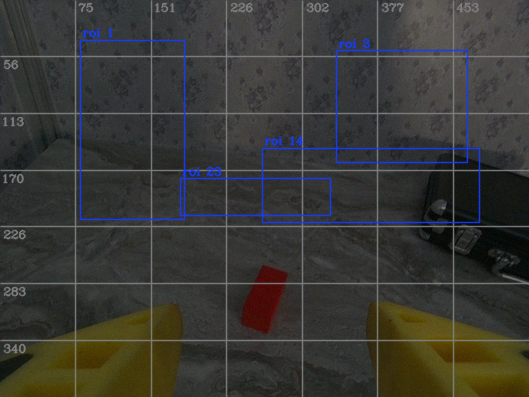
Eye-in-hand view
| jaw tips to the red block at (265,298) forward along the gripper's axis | 17.7 centimeters |
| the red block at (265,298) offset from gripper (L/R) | Left: 0.6 centimeters |
